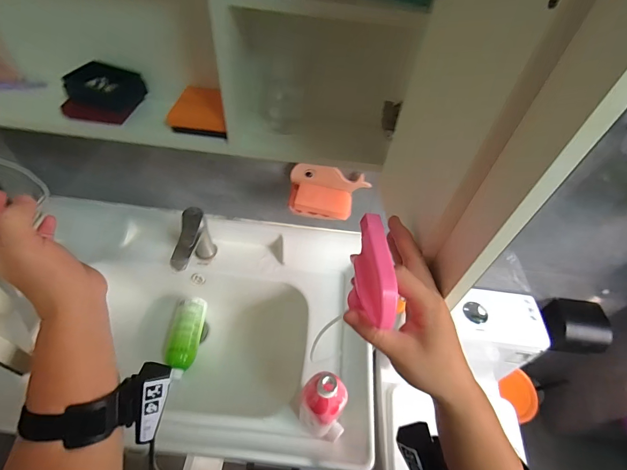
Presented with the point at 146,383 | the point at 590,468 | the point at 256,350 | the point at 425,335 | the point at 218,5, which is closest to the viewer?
the point at 425,335

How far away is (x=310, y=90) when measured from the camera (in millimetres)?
511

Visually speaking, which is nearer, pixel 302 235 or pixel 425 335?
pixel 425 335

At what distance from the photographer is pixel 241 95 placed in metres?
0.471

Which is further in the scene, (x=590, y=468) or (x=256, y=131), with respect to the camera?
(x=590, y=468)

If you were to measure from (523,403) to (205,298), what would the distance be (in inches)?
44.89

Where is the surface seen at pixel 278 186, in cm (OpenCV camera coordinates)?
(-7.3, -10.3, 70.2)

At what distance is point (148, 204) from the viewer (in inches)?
31.78

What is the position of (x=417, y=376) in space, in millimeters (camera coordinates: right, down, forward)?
(83, 113, 267)

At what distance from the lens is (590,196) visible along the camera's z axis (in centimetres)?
67.4

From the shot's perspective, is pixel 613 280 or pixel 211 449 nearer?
pixel 211 449

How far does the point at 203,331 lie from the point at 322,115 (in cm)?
57.0

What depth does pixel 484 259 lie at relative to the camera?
0.838 feet

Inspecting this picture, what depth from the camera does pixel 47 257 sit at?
26.1 cm

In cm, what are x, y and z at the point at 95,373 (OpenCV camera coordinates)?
(-19.2, 12.3, 29.4)

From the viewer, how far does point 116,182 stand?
777 millimetres

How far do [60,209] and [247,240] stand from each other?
0.419 meters

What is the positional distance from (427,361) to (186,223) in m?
0.562

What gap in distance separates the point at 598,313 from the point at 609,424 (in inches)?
22.34

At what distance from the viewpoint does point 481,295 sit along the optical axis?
981 mm

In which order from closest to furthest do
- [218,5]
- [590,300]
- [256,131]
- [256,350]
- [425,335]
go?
[425,335] → [218,5] → [256,131] → [256,350] → [590,300]

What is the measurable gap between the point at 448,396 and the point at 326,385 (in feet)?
0.772

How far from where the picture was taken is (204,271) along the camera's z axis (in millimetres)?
801
